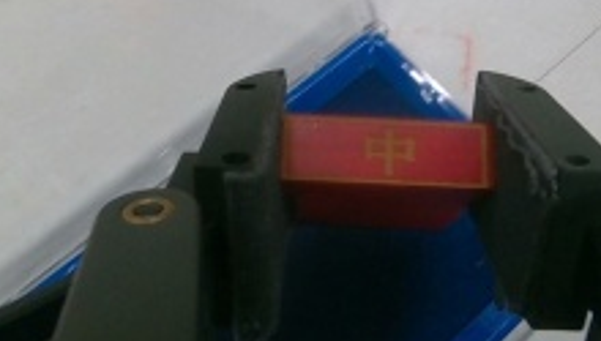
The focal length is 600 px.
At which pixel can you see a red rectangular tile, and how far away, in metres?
(386,151), 0.101 metres

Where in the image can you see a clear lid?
(61,42)

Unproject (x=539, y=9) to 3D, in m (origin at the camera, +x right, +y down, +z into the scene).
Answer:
(0.076, -0.051, 0.185)

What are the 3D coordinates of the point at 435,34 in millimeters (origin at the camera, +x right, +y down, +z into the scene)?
(42, -43, 184)

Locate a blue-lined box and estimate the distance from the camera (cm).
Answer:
(361, 312), 14.0 cm

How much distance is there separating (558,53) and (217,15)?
10.7 centimetres

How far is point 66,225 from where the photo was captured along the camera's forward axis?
167mm

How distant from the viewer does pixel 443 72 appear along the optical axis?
0.585ft

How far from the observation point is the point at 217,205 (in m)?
0.083

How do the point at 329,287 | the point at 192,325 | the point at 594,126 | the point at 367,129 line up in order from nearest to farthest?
the point at 192,325 < the point at 367,129 < the point at 329,287 < the point at 594,126

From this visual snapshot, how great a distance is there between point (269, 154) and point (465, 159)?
3.6cm

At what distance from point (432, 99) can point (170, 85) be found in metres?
0.078

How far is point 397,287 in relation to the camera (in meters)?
0.142

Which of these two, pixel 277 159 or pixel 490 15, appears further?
pixel 490 15

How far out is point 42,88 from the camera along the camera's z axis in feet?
0.598

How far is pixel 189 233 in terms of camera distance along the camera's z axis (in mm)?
74

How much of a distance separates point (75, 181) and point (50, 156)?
1.1 cm

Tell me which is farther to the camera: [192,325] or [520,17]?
[520,17]

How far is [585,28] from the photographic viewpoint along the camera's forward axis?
18.2 cm

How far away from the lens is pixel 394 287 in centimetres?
14.2
